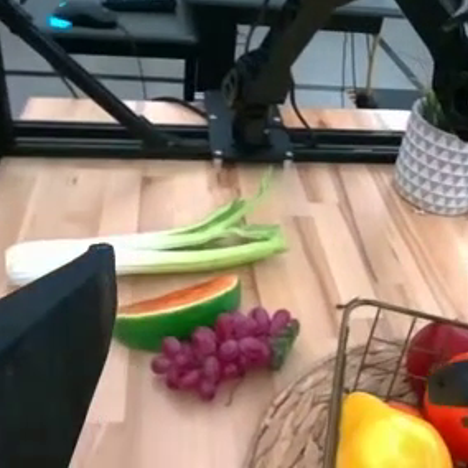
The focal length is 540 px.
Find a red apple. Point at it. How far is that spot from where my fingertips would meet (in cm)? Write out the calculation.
Where the fingertips would meet: at (304, 265), depth ≈ 10.9 cm
Red apple: at (442, 341), depth ≈ 46.4 cm
Forward = object depth − fingertip depth = 46.4 − 10.9 = 35.5 cm
Right of the fingertips ≈ 15.4 cm
Down from the fingertips ≈ 12.7 cm
Total distance = √(forward² + right² + down²) = √(35.5² + 15.4² + 12.7²) = 40.7 cm
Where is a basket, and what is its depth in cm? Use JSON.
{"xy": [295, 437], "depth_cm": 45.1}
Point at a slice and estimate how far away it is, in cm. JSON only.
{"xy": [163, 317], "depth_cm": 50.4}
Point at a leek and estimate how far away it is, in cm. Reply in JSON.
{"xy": [215, 244], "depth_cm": 63.7}
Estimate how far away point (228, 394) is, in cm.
48.8
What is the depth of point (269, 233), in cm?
65.4
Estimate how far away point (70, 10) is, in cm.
101.6
